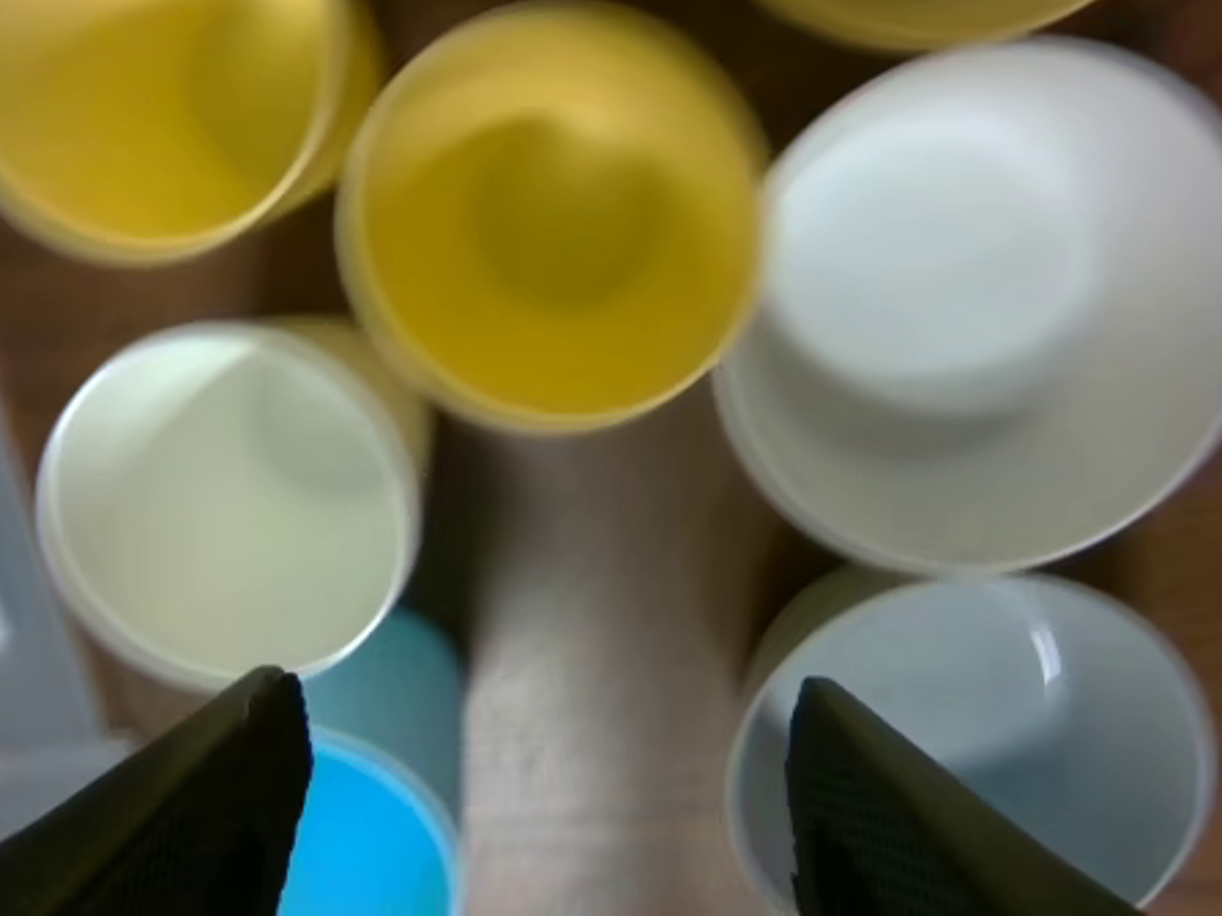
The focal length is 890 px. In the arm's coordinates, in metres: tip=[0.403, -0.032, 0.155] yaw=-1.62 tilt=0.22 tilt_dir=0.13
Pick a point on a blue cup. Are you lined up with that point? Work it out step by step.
Blue cup: at (375, 843)
Spot straight below the gripper: (562, 422)
Offset right in the image ~ -0.048 m
Offset up in the image ~ -0.108 m
Image right, in the arm's axes = (cos(yaw), sin(yaw)) = (cos(-1.62), sin(-1.62)) = (-0.049, -0.999)
Image up, in the arm's axes = (-sin(yaw), cos(yaw)) = (0.999, -0.049)
Move = offset right * image right + offset up * image up = -0.048 * (-0.049, -0.999) + (-0.108) * (0.999, -0.049) = (-0.106, 0.053) m
Target = tip + move = (0.403, -0.032) + (-0.106, 0.053) = (0.297, 0.021) m
Length of the move = sqrt((-0.106)**2 + 0.053**2) = 0.119 m
Lined up (within 0.02 m)? 0.119 >= 0.02, so no
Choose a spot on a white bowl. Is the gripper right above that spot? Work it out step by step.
White bowl: at (990, 370)
Spot straight below the gripper: (562, 422)
Offset right in the image ~ 0.118 m
Offset up in the image ~ 0.017 m
Image right, in the arm's axes = (cos(yaw), sin(yaw)) = (cos(-1.62), sin(-1.62)) = (-0.049, -0.999)
Image up, in the arm's axes = (-sin(yaw), cos(yaw)) = (0.999, -0.049)
Move = offset right * image right + offset up * image up = 0.118 * (-0.049, -0.999) + 0.017 * (0.999, -0.049) = (0.011, -0.119) m
Target = tip + move = (0.403, -0.032) + (0.011, -0.119) = (0.414, -0.151) m
Length of the move = sqrt(0.011**2 + (-0.119)**2) = 0.120 m
Lined up (within 0.02 m)? 0.120 >= 0.02, so no
